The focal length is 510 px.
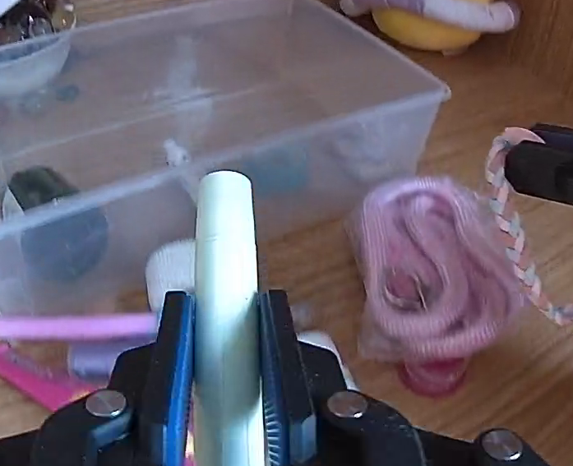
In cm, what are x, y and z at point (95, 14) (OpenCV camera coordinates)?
(-16.6, -19.2, 39.4)

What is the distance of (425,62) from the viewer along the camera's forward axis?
0.443 metres

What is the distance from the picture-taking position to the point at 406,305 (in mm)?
215

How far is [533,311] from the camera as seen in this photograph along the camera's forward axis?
10.15 inches

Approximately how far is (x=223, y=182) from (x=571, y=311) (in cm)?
13.5

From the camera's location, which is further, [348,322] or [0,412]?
[348,322]

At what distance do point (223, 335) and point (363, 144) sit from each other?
171mm

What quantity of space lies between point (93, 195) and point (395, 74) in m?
0.198

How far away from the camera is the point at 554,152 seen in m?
0.152

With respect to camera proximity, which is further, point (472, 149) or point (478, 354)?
point (472, 149)

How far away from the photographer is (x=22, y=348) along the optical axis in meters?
0.212

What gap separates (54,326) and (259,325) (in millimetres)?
124

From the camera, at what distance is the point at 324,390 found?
0.084 m

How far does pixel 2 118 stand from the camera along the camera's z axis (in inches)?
11.59

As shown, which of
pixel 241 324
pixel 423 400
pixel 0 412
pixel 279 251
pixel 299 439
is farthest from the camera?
pixel 279 251

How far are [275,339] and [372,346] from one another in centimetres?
12.3

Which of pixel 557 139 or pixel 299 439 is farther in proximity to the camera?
pixel 557 139

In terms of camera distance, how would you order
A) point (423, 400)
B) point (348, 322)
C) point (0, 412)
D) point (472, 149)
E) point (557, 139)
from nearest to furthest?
point (557, 139) → point (0, 412) → point (423, 400) → point (348, 322) → point (472, 149)

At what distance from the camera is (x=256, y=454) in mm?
99

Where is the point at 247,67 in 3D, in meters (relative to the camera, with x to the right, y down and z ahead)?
(-0.029, -0.127, 0.375)

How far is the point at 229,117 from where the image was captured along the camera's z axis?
349 millimetres

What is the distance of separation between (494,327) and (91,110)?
0.950ft

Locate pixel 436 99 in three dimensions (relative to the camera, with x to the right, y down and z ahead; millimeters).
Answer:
(83, -71, 263)
